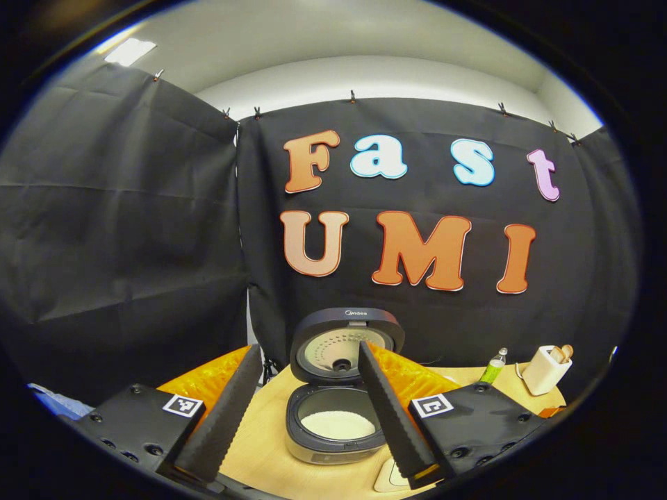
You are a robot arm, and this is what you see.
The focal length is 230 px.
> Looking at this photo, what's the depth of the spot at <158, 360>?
around 52 centimetres
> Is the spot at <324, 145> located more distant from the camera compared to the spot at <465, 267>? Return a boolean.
true
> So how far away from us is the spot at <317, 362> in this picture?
around 42 centimetres
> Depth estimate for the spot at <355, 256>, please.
around 89 centimetres
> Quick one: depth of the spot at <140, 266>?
around 52 centimetres
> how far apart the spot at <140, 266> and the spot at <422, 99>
around 140 centimetres
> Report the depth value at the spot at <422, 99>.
around 76 centimetres
